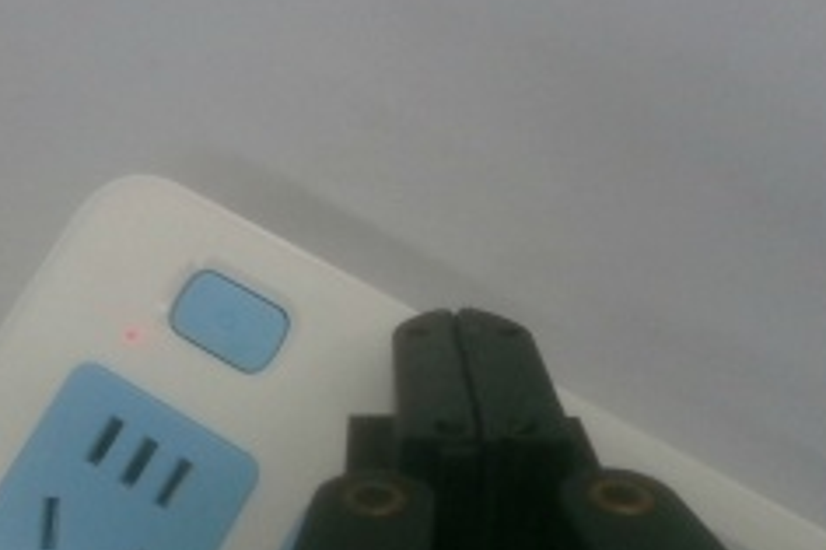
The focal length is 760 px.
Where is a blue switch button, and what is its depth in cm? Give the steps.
Location: (229, 320)
Edge pixels: (178, 292), (279, 348)
Size in pixels = √((279 - 178)² + (348 - 292)²) = 115 px
Real size ≈ 1.9 cm
Distance from the camera = focal length × real size / size in pixels = 760 × 1.9 / 115 = 12.6 cm
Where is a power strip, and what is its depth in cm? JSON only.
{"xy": [92, 429], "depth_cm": 11.5}
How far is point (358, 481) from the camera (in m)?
0.075
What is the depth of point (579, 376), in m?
0.143
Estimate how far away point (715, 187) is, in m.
0.150
